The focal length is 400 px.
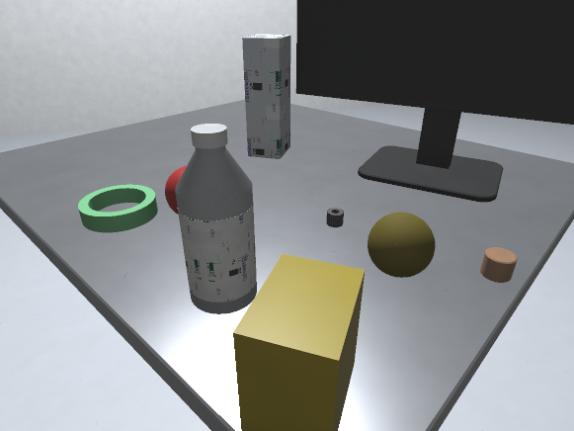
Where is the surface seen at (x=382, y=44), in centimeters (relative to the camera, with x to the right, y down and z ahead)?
(15.5, -27.6, 65.2)

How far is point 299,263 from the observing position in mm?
297

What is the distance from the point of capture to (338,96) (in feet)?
2.379

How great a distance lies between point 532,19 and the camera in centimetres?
54.6

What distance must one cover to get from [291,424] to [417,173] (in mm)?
514

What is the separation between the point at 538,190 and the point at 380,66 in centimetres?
32.1

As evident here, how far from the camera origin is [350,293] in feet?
0.877

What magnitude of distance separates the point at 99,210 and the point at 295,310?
0.434m

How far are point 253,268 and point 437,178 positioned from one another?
0.400 meters

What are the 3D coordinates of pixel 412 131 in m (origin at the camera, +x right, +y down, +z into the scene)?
(0.287, -0.191, 0.921)

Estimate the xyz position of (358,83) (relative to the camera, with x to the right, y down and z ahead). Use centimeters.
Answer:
(12.4, -22.9, 69.8)

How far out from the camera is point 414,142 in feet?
2.793

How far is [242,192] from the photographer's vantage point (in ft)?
1.130

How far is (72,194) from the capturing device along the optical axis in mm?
628

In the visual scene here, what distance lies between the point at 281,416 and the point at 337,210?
1.059 feet

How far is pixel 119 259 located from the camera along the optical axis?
0.470m

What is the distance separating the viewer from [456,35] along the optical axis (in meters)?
0.596
